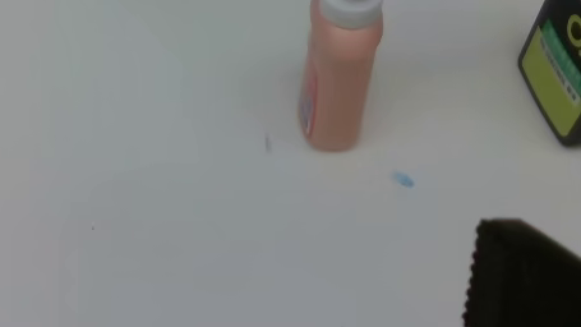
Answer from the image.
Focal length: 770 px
In the photo, the pink bottle is found to the right of the gripper.
The forward offset of the pink bottle from the gripper's fingertips along the approach axis is 9 inches.
